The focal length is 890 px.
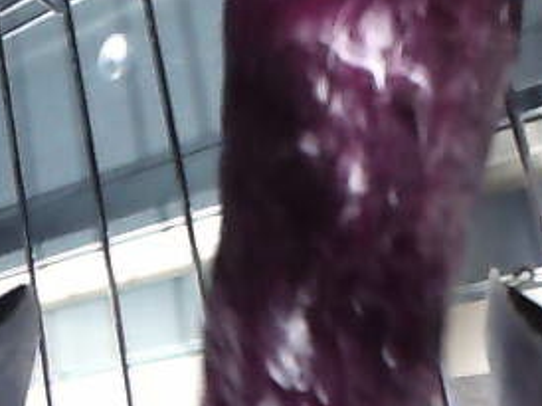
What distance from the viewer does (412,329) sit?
12.2cm

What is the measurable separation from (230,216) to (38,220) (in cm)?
16.4

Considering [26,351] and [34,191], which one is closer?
[26,351]

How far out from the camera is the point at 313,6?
113 mm

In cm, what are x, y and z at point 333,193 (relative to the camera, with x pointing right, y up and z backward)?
(0.8, 0.1, -11.7)

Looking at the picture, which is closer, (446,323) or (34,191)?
(446,323)

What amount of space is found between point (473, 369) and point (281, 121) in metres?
0.129

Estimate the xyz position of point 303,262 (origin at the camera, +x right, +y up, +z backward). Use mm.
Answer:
(4, -8, -120)

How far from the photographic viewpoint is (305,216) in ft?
0.390

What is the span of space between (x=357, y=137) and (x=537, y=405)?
41 mm

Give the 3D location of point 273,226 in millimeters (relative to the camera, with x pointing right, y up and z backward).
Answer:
(0, -3, -121)

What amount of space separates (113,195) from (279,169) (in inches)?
5.92

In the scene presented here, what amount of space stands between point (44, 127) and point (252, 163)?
6.71 inches

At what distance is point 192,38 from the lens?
0.247 m

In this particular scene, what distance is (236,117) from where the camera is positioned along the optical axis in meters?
0.125

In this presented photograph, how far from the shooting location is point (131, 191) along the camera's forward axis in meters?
0.257

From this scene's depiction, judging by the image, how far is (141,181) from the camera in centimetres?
25.5

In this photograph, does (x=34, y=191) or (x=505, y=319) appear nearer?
(x=505, y=319)

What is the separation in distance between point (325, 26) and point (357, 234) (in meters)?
0.028

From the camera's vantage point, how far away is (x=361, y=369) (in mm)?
121

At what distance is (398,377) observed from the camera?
123 mm
